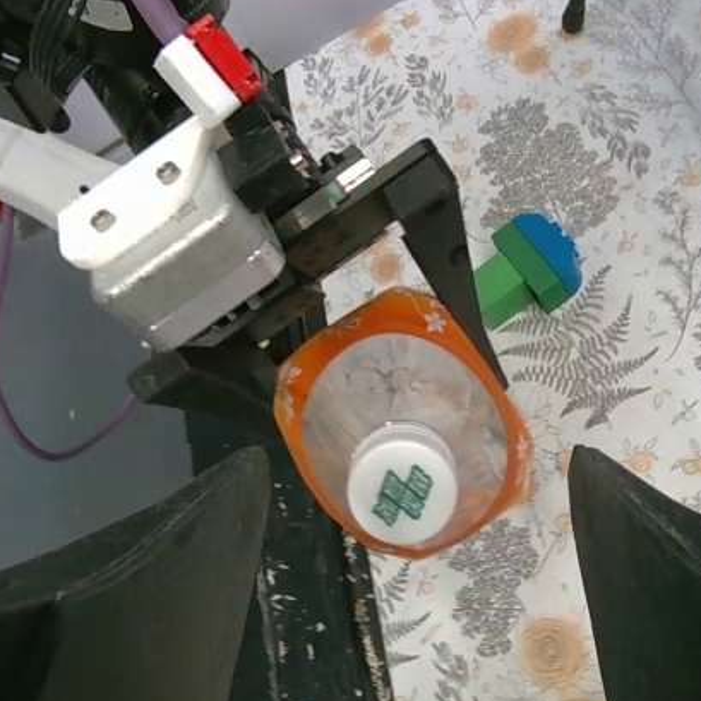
What does the orange bottle at (408, 439) measure across? No need to be exact.
=> Approx. 74mm.
What's the as-the-crow-flies distance from the orange bottle at (408, 439) to the white cap at (403, 482)? No need to be exact.
=> Approx. 11mm.
